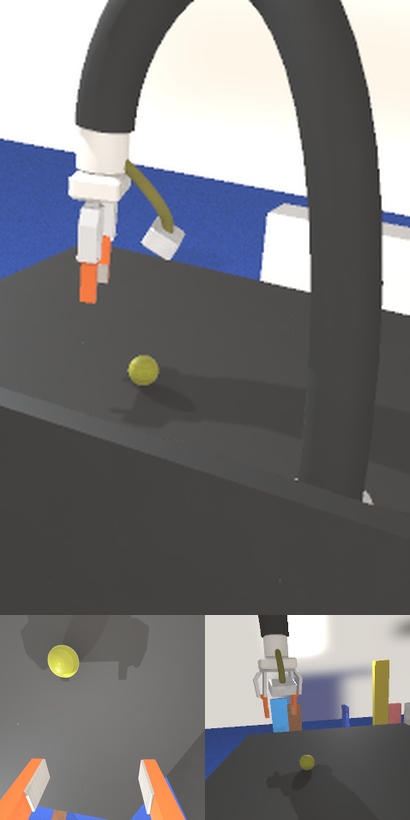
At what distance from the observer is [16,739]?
25.5 centimetres

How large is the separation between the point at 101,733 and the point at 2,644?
19.6 cm

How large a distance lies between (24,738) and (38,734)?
0.105 feet

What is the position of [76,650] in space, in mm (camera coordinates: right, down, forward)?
(-36, -92, 184)

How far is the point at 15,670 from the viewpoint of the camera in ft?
0.644

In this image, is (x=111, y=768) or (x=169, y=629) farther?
(x=111, y=768)

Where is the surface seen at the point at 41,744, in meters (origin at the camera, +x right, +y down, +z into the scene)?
(-0.119, 0.052, 0.259)

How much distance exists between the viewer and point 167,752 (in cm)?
26.6

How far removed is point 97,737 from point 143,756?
0.102m

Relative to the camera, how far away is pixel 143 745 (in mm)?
259

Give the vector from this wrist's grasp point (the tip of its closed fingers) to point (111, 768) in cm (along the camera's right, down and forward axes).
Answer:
(2.6, 7.4, 19.6)

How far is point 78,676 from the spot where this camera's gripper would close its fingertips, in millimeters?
148

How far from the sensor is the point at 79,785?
31.5 centimetres

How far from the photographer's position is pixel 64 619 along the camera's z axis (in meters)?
0.167

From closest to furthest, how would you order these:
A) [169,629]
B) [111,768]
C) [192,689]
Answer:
[169,629]
[192,689]
[111,768]

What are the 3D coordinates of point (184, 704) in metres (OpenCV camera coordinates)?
(0.134, -0.022, 0.219)

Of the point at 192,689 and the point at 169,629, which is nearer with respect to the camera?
the point at 169,629

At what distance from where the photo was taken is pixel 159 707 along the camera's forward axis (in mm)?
221

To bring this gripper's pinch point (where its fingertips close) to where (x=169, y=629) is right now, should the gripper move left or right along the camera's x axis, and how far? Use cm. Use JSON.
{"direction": "right", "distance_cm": 9.2}

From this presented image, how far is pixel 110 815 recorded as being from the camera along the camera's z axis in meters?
0.374

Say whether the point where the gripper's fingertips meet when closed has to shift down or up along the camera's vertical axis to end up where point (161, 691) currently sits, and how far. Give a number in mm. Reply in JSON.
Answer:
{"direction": "up", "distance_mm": 76}

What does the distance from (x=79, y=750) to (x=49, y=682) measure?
0.457ft

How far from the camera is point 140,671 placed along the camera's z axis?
0.196 m

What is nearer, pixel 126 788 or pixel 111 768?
pixel 111 768

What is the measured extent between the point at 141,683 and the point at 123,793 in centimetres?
26.9

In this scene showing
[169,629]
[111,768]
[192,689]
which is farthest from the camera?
[111,768]

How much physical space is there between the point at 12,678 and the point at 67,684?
8.2 centimetres
